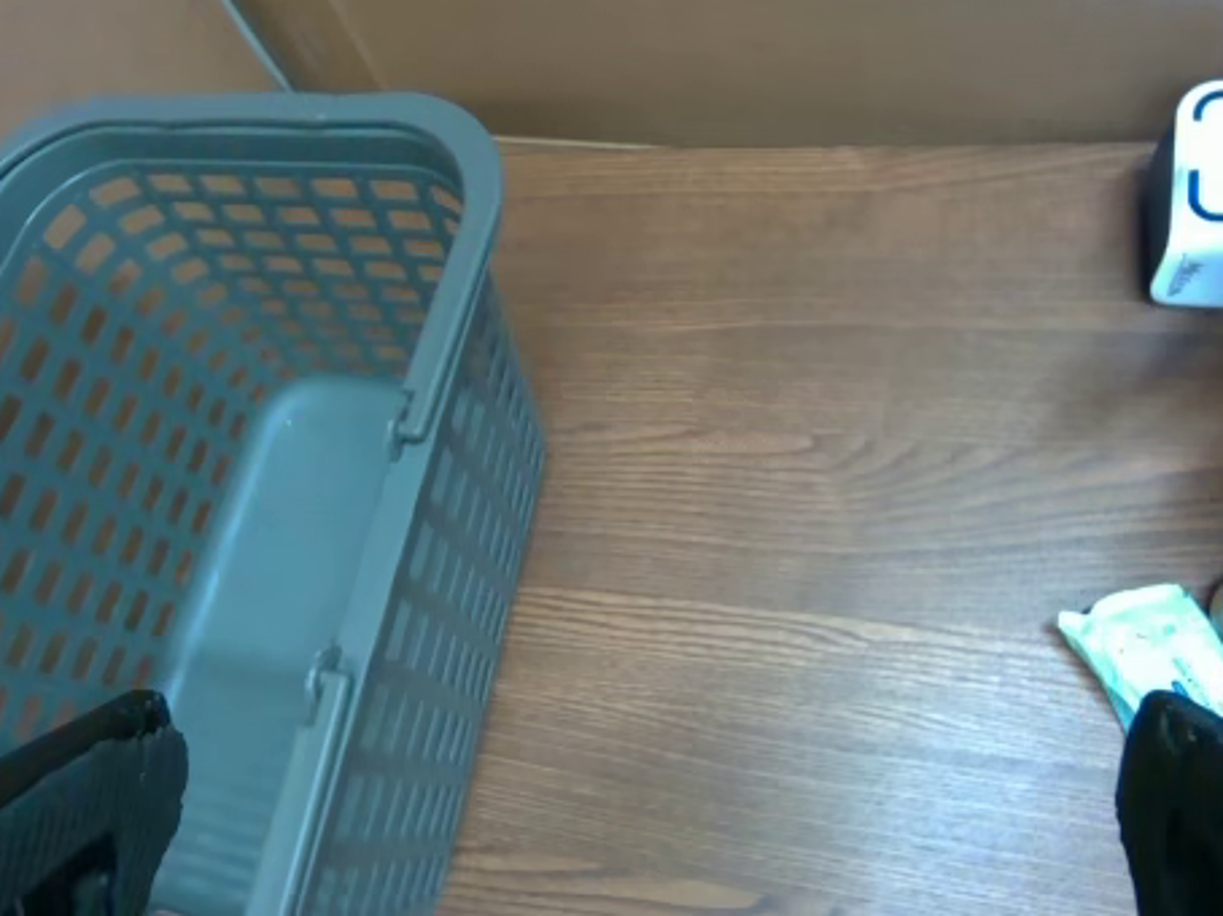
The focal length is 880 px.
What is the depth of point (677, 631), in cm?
56.5
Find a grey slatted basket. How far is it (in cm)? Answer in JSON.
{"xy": [171, 480], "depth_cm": 59.0}
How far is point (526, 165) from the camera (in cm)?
75.8
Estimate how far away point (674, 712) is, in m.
0.544
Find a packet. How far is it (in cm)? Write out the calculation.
Position in the image: (1148, 645)
Endpoints: (1117, 707), (1218, 641)
Span in pixels = sqrt((1218 - 1117)**2 + (707 - 641)**2) = 121 px
Actual span ~ 6.5 cm
Depth = focal length * actual span / span in pixels = 880 * 6.5 / 121 = 47.3 cm
